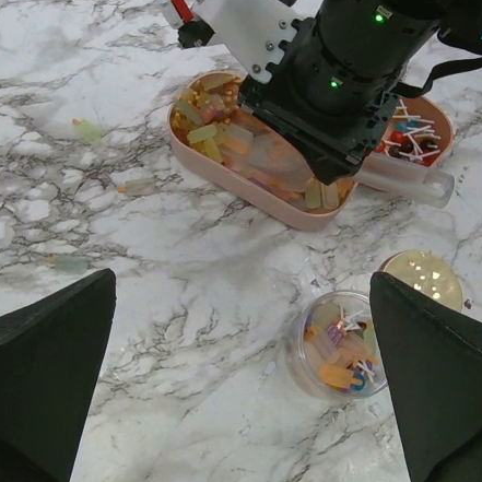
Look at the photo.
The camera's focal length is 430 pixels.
Q: Project the fingertip-to-gold lid at (422, 270) vector onto the approach axis: how long is it?
[A] 9 cm
[B] 15 cm
A: [B]
Q: Tell me how far the end effector's fingertips are from the stray candy at (89, 131).
[A] 90 cm
[B] 56 cm
[C] 35 cm
[D] 22 cm
A: [C]
Q: Can you see if the gold lid at (422, 270) is left of the fingertips?
[A] No
[B] Yes
A: [A]
